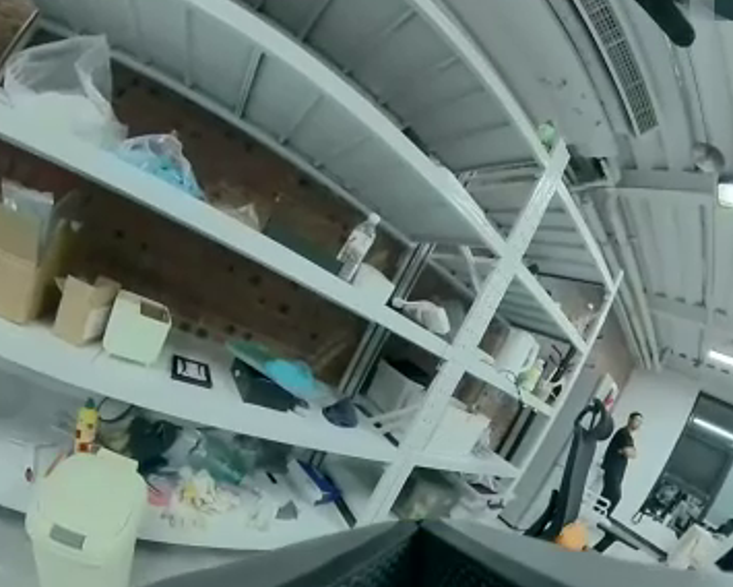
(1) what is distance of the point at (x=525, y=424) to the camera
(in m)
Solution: Roughly 1.821 m.
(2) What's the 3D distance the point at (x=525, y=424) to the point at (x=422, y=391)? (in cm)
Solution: Roughly 108.8 cm.
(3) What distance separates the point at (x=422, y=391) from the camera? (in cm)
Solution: Roughly 129.9 cm.
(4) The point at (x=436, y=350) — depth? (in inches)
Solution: Roughly 38.5 in.
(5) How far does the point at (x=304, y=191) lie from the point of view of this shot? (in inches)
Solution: Roughly 53.2 in.
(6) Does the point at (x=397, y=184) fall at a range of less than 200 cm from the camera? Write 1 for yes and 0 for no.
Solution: 1
